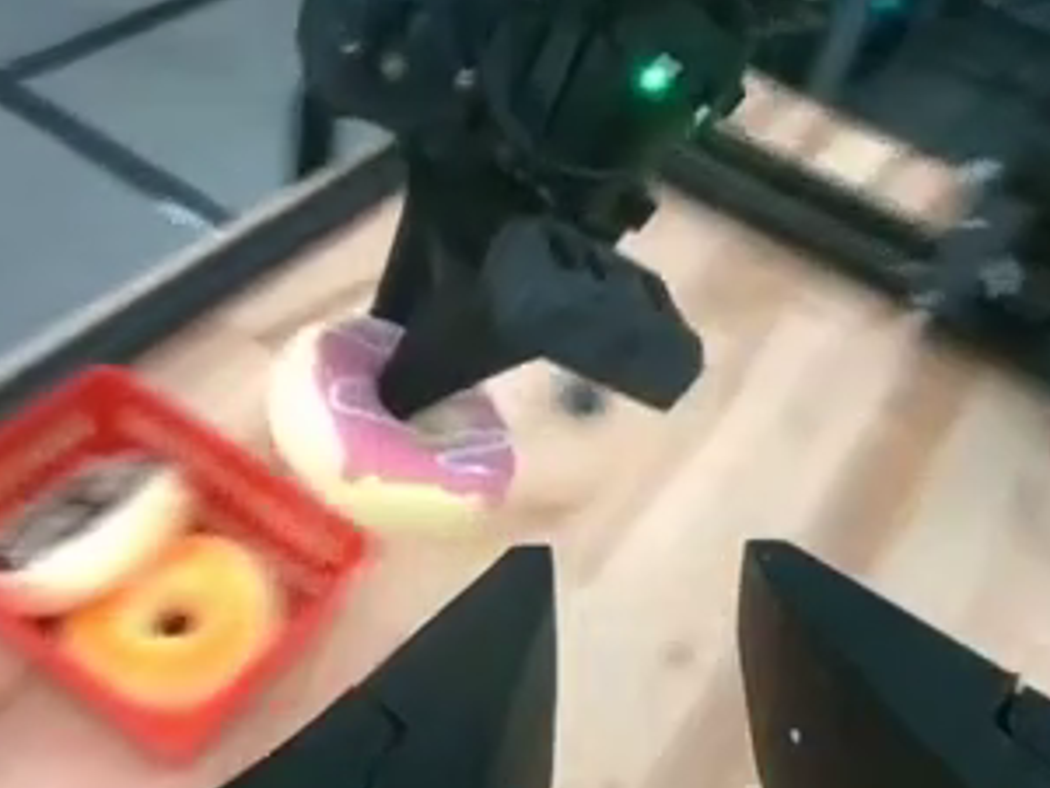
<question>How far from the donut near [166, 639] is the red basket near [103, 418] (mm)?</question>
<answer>around 106 mm</answer>
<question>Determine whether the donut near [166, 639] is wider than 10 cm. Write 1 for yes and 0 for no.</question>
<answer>0</answer>
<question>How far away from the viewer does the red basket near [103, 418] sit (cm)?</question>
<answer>around 48 cm</answer>
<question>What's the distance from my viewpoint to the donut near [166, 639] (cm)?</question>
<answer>around 43 cm</answer>
